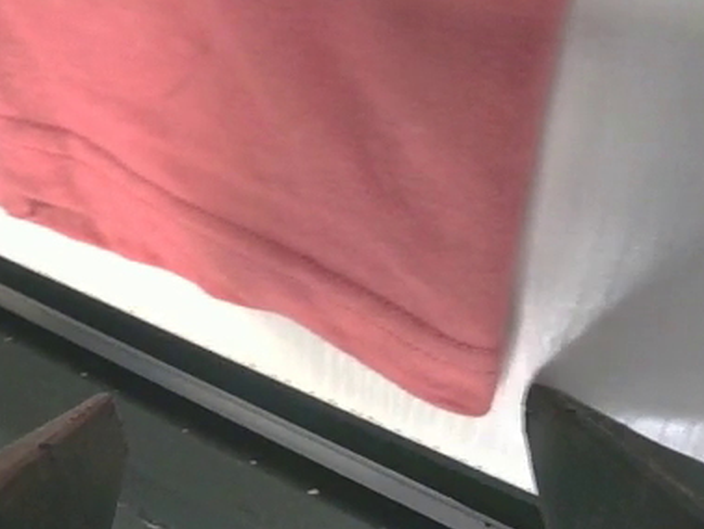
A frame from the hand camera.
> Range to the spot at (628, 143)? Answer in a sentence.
The spot at (628, 143) has a depth from the camera of 4.9 inches.
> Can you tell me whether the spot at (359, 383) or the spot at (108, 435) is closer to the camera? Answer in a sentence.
For the spot at (359, 383) versus the spot at (108, 435), closer to the camera is the spot at (108, 435).
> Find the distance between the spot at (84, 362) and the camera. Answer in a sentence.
The image puts the spot at (84, 362) at a depth of 10.0 inches.
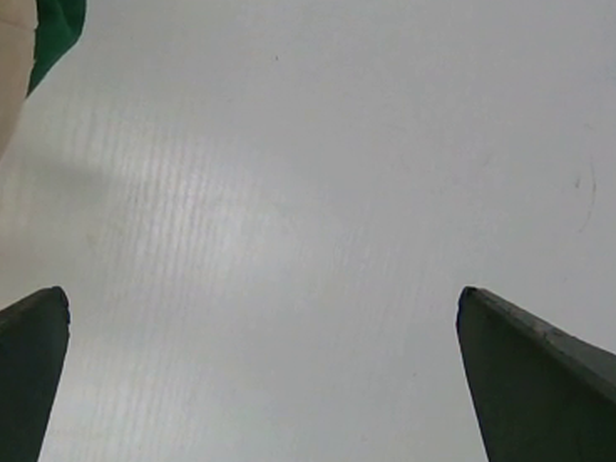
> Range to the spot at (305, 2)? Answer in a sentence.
The spot at (305, 2) has a depth from the camera of 11.8 inches.
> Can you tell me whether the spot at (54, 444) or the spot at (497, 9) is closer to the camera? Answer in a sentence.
For the spot at (54, 444) versus the spot at (497, 9), closer to the camera is the spot at (54, 444).
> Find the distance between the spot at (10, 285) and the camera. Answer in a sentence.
The image puts the spot at (10, 285) at a depth of 9.9 inches.
